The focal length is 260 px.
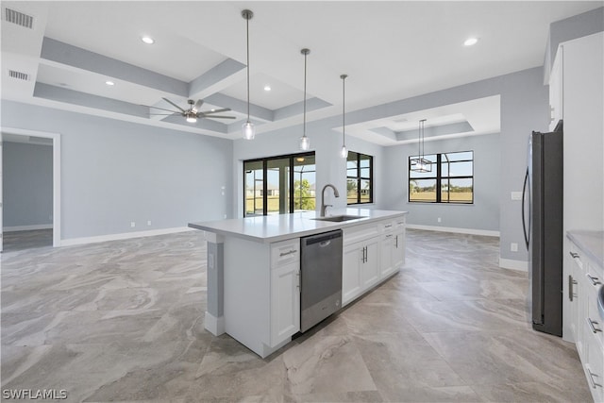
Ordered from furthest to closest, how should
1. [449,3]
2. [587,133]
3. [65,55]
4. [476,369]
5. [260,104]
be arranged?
[260,104] > [65,55] > [449,3] > [587,133] > [476,369]

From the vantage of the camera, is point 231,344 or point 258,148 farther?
point 258,148

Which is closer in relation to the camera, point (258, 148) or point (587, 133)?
point (587, 133)

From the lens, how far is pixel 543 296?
2.15 m

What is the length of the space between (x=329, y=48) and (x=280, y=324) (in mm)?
3196

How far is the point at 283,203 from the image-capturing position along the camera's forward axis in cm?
786

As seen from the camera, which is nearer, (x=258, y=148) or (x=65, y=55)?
(x=65, y=55)

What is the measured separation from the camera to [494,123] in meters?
5.85

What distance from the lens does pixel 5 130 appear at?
5.00m

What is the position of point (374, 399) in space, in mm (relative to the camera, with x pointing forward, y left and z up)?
(1495, -411, -1128)

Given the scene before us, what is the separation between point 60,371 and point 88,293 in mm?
1596

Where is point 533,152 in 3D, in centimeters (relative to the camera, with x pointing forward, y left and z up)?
(217, -192, 41)

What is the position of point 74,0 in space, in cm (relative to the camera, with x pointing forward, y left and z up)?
(267, 232, 205)

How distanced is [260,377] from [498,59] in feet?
15.3

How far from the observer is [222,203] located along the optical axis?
850 centimetres

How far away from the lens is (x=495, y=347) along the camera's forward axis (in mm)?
1988

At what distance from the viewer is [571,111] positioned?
2.18 m

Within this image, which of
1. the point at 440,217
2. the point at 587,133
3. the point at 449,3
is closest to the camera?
the point at 587,133

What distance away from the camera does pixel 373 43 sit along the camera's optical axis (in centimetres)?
321

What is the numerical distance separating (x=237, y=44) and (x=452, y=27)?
2440mm

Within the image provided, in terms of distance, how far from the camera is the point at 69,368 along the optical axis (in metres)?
1.75

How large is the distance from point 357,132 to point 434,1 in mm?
4257

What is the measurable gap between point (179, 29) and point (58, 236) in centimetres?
522
